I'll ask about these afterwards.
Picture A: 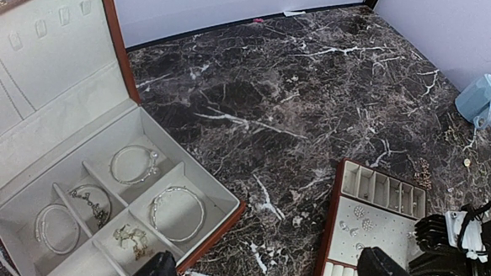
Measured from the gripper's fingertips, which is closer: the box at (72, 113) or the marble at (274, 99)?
box
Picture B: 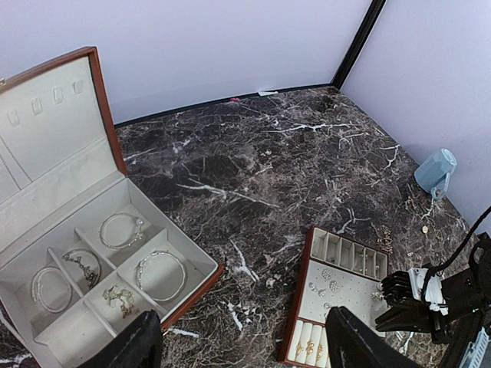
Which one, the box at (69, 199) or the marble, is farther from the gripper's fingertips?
marble
